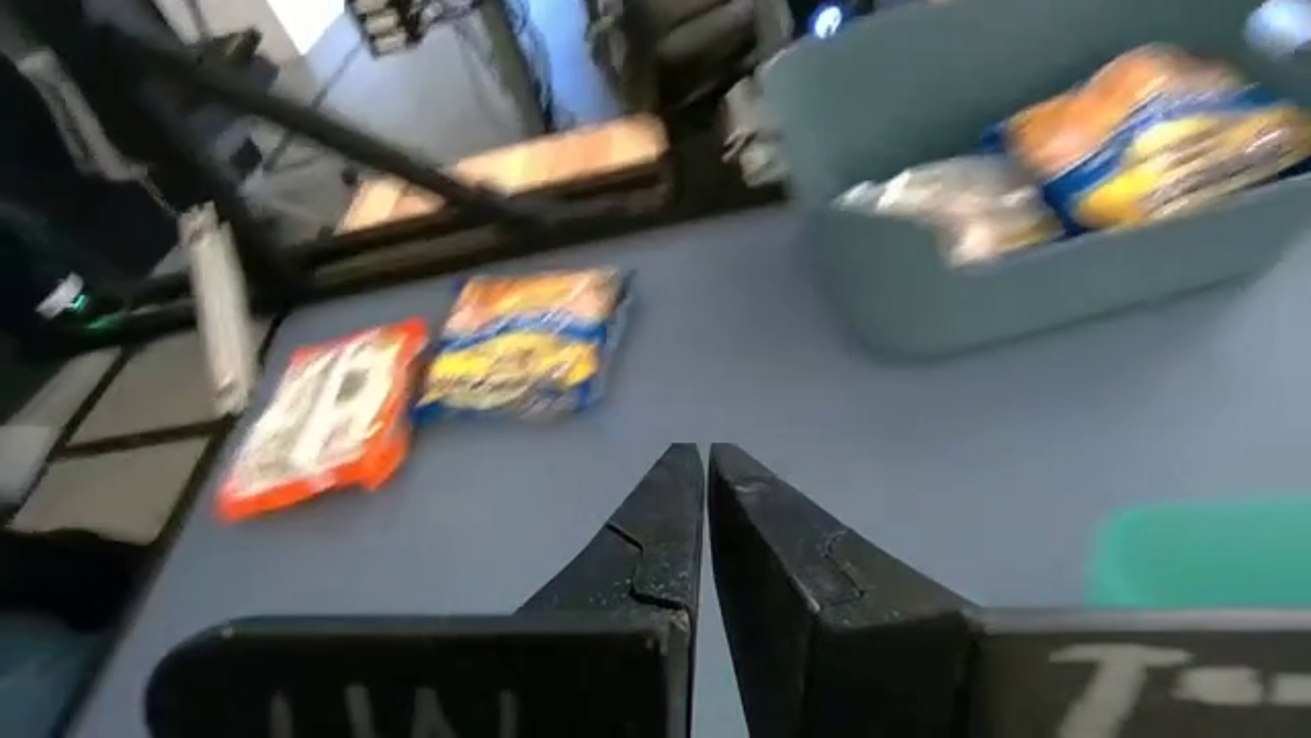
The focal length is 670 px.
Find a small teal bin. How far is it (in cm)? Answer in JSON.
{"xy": [1199, 554], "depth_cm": 23.1}
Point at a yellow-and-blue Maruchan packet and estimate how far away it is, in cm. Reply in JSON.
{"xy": [529, 335], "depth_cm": 42.0}
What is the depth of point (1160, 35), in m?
0.399
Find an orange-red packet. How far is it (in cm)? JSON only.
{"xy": [324, 441], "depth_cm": 39.2}
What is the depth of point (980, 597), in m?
0.278
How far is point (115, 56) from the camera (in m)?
0.406
